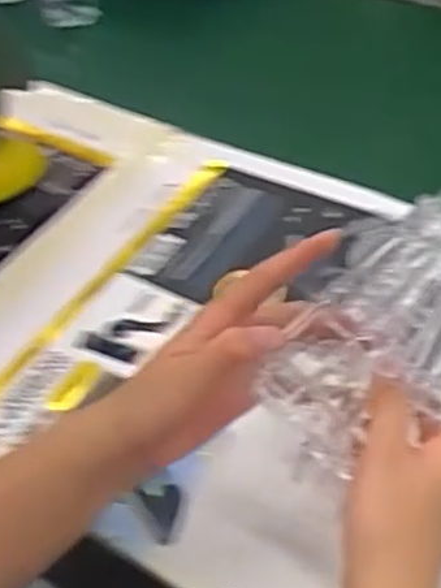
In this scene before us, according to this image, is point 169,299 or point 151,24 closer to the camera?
point 169,299

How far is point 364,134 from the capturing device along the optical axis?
80.6 cm

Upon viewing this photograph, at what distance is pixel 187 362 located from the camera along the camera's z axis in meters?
0.39

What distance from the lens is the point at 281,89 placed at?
85.0 centimetres

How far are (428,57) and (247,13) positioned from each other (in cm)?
21.8

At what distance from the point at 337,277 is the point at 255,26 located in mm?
586

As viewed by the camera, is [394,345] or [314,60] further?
[314,60]

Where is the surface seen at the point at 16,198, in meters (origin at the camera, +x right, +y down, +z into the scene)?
(-0.173, -0.082, 0.707)

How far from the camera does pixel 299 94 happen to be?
868mm

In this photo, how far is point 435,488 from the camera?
0.35 m

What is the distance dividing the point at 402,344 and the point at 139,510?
0.21 metres

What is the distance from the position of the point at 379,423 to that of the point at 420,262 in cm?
8.1

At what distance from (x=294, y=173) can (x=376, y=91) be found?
0.21 m

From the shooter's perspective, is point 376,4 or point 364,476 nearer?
point 364,476

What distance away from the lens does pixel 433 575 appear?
0.33 metres

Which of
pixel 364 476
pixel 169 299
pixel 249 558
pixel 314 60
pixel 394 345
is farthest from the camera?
pixel 314 60

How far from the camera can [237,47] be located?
2.916ft

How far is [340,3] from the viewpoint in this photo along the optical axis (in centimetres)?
88.9

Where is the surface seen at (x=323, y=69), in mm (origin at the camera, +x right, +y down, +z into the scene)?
(112, -244, 863)

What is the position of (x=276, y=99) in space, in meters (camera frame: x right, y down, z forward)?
(0.060, -0.206, 0.846)

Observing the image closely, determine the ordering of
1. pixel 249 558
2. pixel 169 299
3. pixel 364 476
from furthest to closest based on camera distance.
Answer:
pixel 169 299, pixel 249 558, pixel 364 476

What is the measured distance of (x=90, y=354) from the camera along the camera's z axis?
58.7 cm

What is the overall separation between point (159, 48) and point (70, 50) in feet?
0.32
